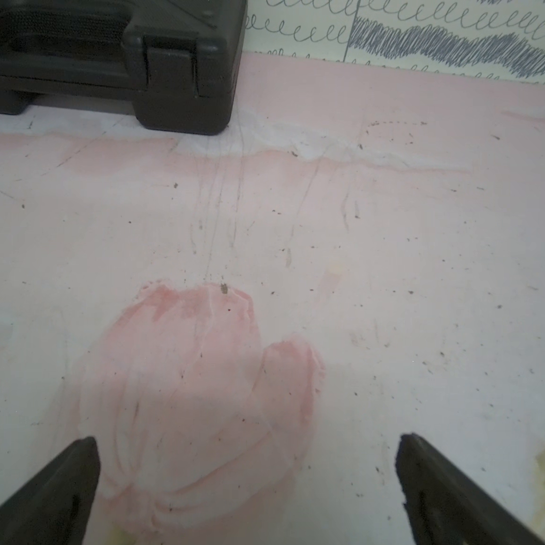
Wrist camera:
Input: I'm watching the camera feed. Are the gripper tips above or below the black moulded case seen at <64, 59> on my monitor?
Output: below
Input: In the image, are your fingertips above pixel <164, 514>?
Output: yes
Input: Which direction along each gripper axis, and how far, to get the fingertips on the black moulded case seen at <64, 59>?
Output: 0.125 metres to the left, then 0.114 metres up, then 0.195 metres forward
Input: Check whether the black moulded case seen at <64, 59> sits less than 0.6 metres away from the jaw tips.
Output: yes
